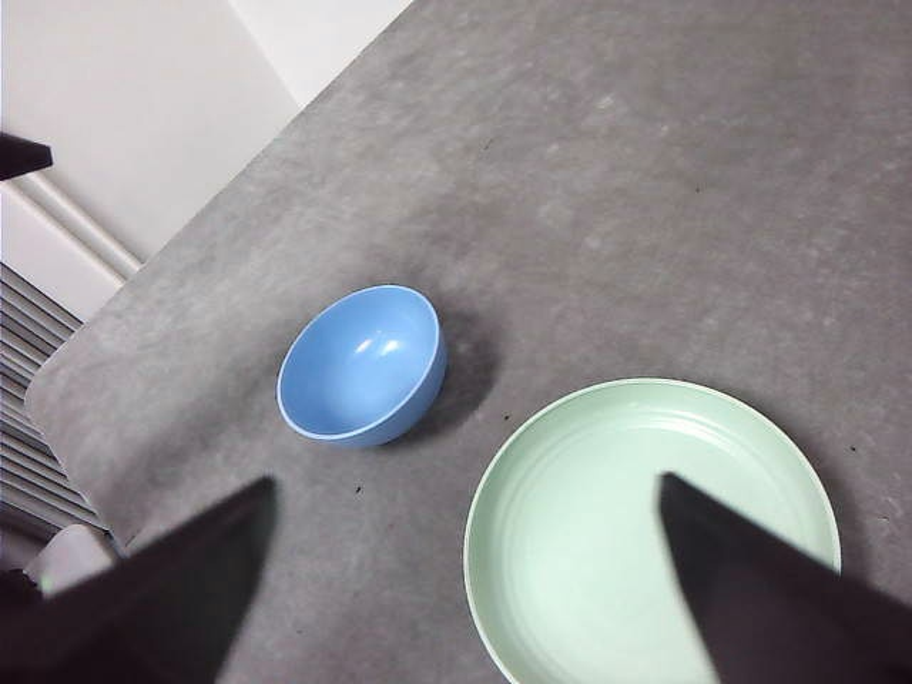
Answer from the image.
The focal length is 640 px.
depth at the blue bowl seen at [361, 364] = 0.528 m
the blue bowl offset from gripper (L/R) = Left by 0.088 m
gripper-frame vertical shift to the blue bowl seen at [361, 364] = Down by 0.138 m
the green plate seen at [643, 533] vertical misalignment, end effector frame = Down by 0.168 m
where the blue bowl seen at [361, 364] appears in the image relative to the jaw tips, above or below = Above
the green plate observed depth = 0.375 m
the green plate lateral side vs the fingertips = Right
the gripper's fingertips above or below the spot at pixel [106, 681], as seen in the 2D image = Above
